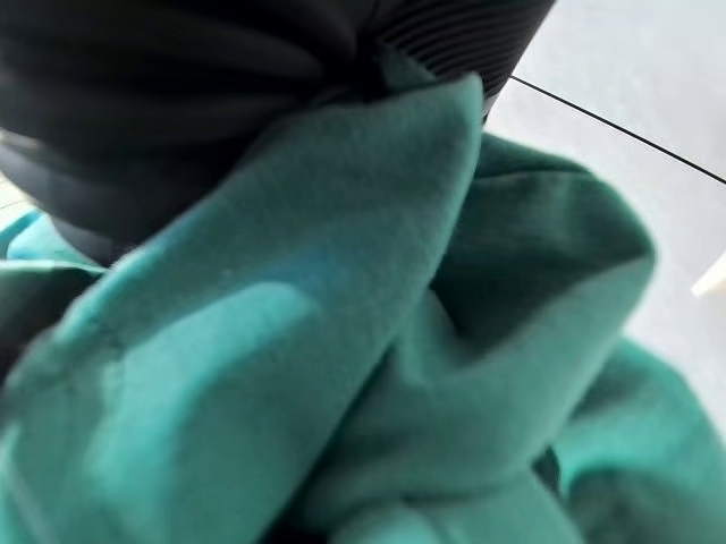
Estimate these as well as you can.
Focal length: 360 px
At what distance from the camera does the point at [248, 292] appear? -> 67 millimetres
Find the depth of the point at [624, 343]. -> 81 millimetres
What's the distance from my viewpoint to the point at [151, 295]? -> 67 millimetres
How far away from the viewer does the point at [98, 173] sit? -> 67 millimetres
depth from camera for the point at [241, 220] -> 64 millimetres
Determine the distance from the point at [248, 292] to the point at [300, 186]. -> 22 millimetres
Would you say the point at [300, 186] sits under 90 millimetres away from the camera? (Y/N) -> Y
